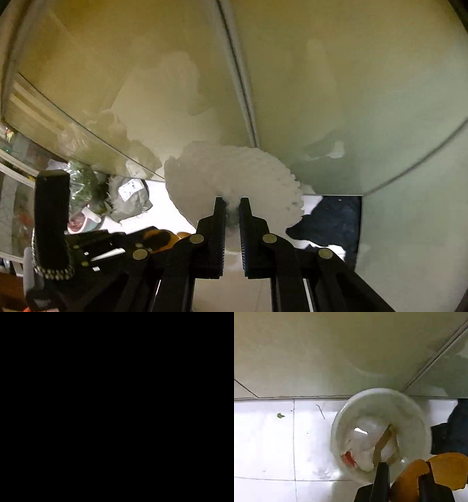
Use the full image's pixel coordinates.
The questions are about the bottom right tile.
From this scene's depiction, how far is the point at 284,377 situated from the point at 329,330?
7.42 inches

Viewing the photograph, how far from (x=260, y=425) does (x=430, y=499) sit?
1.684 feet

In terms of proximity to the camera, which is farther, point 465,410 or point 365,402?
point 465,410

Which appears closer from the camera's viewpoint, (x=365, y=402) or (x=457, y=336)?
(x=457, y=336)

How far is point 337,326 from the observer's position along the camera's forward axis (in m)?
0.256

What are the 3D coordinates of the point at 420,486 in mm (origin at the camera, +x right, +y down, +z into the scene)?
(33, 40, 96)

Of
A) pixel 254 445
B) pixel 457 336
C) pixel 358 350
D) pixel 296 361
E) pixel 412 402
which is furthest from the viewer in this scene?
pixel 254 445

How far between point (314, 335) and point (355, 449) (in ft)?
0.925

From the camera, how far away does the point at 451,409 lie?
0.527m

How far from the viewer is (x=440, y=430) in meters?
0.514

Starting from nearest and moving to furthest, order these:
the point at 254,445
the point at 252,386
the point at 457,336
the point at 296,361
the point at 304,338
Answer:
1. the point at 457,336
2. the point at 304,338
3. the point at 296,361
4. the point at 252,386
5. the point at 254,445

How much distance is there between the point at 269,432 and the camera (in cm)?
51.3

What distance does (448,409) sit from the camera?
52.8 centimetres

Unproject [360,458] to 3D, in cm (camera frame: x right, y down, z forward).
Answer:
(1.8, 11.4, 47.0)

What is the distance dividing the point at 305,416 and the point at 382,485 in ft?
1.471

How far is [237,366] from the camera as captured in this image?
351 millimetres

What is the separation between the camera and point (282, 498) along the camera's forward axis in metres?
0.469

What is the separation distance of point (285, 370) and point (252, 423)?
8.68 inches

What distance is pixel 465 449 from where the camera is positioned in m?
0.503

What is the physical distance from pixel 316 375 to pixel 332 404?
0.445ft

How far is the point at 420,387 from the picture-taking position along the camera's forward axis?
0.459 m

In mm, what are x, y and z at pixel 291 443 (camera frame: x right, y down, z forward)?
(-152, 87, 508)

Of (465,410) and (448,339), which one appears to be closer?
(448,339)
